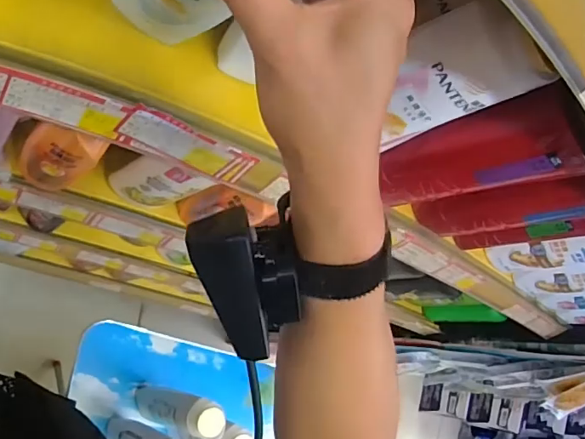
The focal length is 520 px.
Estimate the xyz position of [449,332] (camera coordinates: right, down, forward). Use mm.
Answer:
(313, 195, 959)

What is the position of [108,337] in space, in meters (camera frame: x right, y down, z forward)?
(-0.296, 0.194, 0.798)

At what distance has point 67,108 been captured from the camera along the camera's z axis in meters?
0.321

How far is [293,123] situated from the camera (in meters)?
0.196

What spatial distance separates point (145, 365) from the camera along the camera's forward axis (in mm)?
836

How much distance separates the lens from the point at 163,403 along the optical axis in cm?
72.8

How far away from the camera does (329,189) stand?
0.212 meters

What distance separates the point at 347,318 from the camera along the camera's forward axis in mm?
250

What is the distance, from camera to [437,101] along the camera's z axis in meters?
0.316

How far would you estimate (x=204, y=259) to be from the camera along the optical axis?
23.4 cm

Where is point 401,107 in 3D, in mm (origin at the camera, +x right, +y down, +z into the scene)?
(74, -70, 329)

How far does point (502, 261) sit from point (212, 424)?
43.9 centimetres

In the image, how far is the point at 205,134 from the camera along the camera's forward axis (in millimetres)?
364
